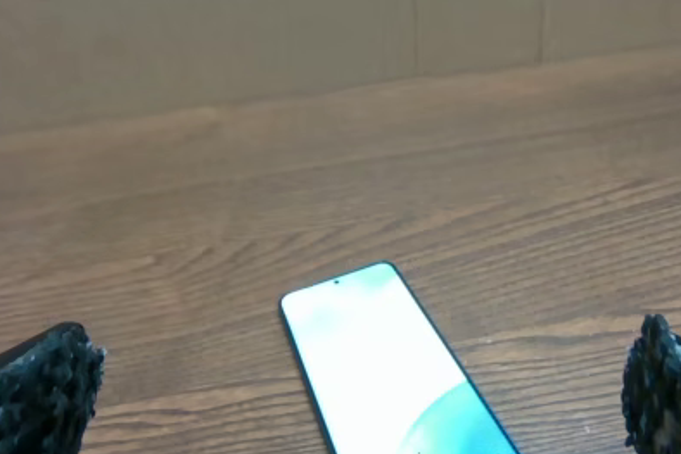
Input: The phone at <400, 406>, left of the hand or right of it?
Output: right
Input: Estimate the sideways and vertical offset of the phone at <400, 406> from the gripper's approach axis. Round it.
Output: right by 1 cm and down by 15 cm
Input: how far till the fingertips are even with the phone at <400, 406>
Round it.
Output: 12 cm
